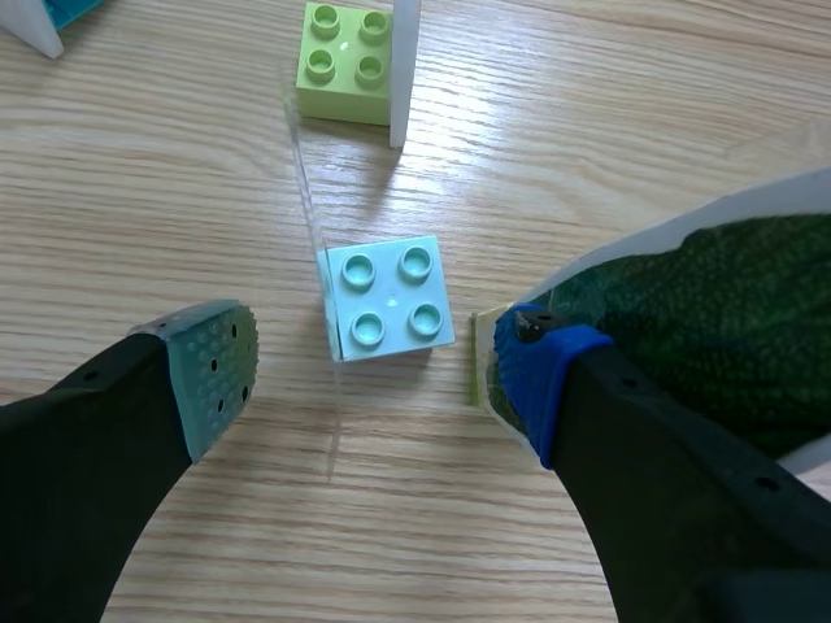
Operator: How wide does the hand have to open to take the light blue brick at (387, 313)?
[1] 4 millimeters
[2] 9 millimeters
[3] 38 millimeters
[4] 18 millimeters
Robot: 3
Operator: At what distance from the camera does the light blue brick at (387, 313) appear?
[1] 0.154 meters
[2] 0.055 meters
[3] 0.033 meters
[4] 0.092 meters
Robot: 1
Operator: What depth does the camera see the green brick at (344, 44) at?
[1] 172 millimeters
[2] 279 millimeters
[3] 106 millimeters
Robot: 1
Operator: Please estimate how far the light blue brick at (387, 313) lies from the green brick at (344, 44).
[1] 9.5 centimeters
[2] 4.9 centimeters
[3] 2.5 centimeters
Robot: 1
